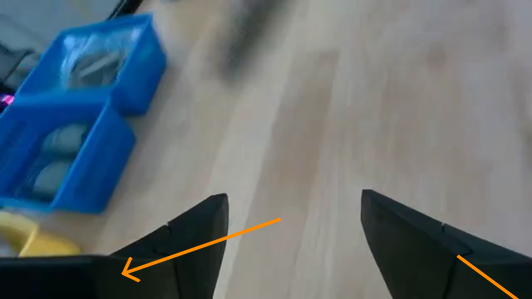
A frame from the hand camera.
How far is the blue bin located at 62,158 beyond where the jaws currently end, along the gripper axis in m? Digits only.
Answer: 0.146
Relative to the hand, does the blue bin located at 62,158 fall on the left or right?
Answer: left
